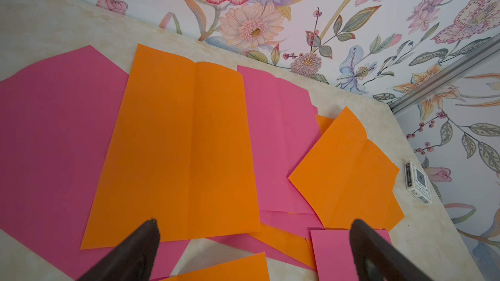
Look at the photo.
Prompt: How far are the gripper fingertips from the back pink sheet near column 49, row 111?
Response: Around 303mm

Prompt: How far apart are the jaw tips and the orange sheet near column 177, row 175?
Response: Around 210mm

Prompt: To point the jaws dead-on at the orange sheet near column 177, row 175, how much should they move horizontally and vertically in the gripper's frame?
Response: Left by 109mm, down by 99mm

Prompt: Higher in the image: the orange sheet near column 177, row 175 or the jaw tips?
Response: The orange sheet near column 177, row 175

